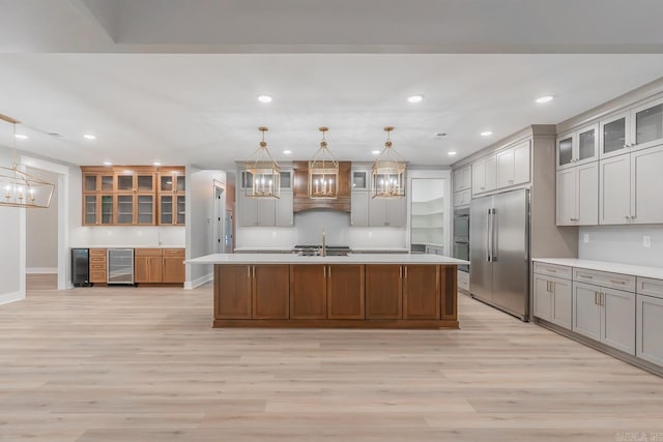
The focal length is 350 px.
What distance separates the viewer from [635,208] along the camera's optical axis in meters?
3.48

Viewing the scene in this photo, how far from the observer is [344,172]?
7039 millimetres

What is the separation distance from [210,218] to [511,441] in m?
7.66

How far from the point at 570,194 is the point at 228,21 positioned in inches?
170

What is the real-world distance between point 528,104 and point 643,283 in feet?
6.64

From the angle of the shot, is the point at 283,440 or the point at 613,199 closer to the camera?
the point at 283,440

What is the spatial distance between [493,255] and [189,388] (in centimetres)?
459

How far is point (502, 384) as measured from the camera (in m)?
2.82

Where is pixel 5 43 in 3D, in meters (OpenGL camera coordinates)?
(-1.96, 1.07, -2.11)

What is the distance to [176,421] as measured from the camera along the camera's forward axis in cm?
227

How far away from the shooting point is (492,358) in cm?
338

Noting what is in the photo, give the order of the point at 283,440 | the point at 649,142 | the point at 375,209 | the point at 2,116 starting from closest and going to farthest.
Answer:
the point at 283,440 < the point at 649,142 < the point at 2,116 < the point at 375,209

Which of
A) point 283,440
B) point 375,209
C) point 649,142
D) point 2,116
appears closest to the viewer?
point 283,440

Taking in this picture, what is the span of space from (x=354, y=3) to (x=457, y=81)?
1.39 m

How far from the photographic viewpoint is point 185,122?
173 inches

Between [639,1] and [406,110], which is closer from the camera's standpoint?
[639,1]

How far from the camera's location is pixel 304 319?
443 centimetres

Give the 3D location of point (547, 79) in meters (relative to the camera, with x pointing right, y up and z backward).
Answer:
(1.92, 1.26, -3.12)

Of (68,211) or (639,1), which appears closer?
(639,1)

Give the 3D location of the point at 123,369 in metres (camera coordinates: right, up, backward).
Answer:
(-1.84, -1.31, -3.11)

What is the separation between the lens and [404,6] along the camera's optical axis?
2158 mm

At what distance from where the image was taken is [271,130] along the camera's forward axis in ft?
15.6

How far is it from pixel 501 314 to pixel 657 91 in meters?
3.23
